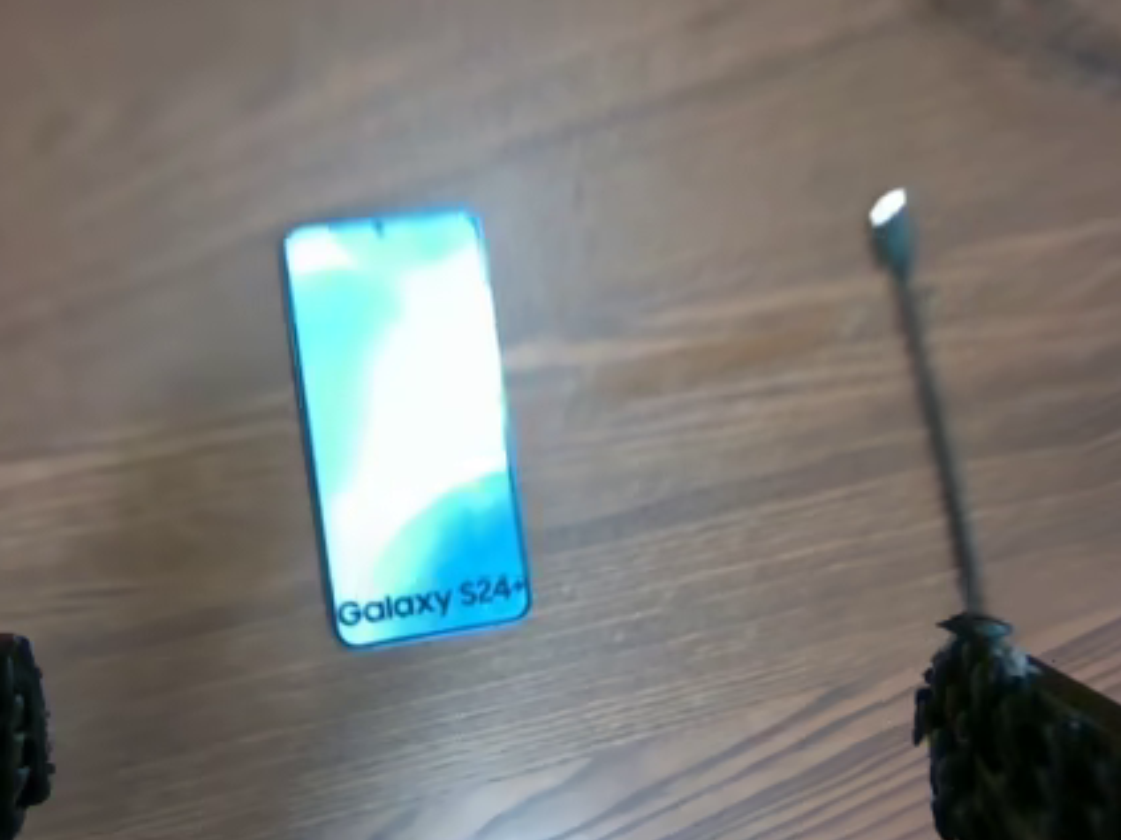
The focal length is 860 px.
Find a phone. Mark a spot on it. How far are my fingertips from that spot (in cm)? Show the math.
Where the fingertips would meet: pixel (452, 682), depth ~ 9.5 cm
Phone: pixel (390, 298), depth ~ 32.9 cm
Ahead = object depth - fingertip depth = 32.9 - 9.5 = 23.4 cm
Right of the fingertips ~ -2.6 cm
Down from the fingertips ~ -6.4 cm
Straight-line distance = sqrt(ahead**2 + right**2 + down**2) = sqrt(23.4**2 + (-2.6)**2 + (-6.4)**2) = 24.4 cm
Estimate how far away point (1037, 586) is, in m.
0.36
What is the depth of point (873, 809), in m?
0.35
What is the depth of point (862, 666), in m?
0.35
